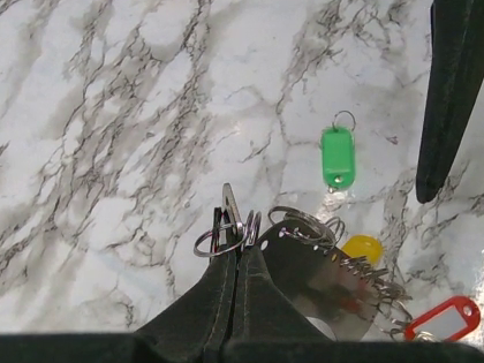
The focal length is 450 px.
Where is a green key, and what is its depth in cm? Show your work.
Position in the image: (339, 149)
Endpoints: (323, 158), (354, 157)
Span in pixels = √((354 − 323)² + (158 − 157)²) = 31 px
Real span ≈ 2.2 cm
Depth = focal length × real span ÷ span in pixels = 450 × 2.2 ÷ 31 = 31.9 cm
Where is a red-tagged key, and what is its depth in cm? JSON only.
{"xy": [451, 320], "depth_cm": 27.1}
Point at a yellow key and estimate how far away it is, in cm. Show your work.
Position in the image: (362, 246)
Endpoints: (347, 241), (381, 255)
Span in pixels = √((381 − 347)² + (255 − 241)²) = 37 px
Real span ≈ 2.3 cm
Depth = focal length × real span ÷ span in pixels = 450 × 2.3 ÷ 37 = 28.0 cm
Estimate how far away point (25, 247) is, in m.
0.319
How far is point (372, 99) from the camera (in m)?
0.345
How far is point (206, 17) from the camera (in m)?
0.399
